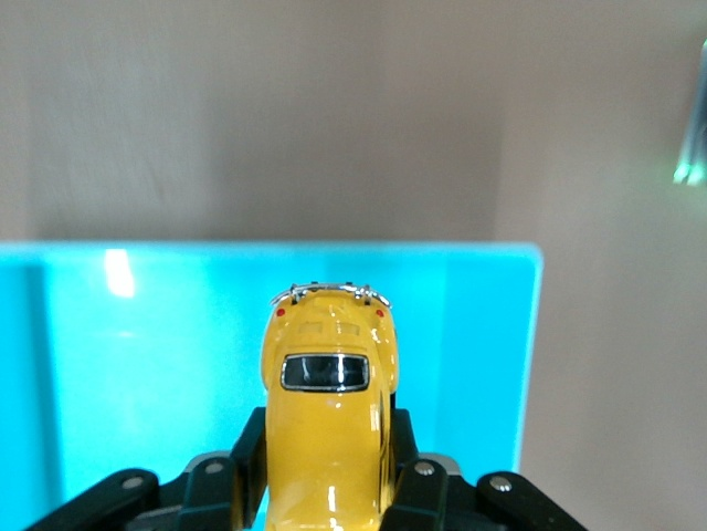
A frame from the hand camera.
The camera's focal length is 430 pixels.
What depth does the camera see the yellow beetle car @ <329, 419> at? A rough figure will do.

Close to 134 mm.

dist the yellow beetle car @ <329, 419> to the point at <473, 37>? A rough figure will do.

That's roughly 266 mm.

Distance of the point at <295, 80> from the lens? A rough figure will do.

It's roughly 255 mm from the lens.

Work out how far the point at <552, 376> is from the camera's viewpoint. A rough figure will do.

The point at <552, 376> sits about 351 mm away.

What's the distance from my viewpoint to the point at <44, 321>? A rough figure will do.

I'd estimate 228 mm.

